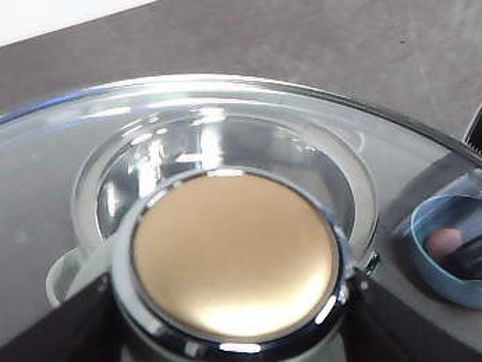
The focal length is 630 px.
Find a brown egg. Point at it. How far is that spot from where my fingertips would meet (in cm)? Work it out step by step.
Where the fingertips would meet: at (231, 285), depth ≈ 13.3 cm
Brown egg: at (446, 240), depth ≈ 53.4 cm
Ahead = object depth - fingertip depth = 53.4 - 13.3 = 40.1 cm
Right of the fingertips ≈ 18.1 cm
Down from the fingertips ≈ 4.2 cm
Total distance = √(ahead² + right² + down²) = √(40.1² + 18.1² + 4.2²) = 44.2 cm
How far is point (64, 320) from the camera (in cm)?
10.3
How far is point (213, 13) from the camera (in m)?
0.931
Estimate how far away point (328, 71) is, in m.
0.827
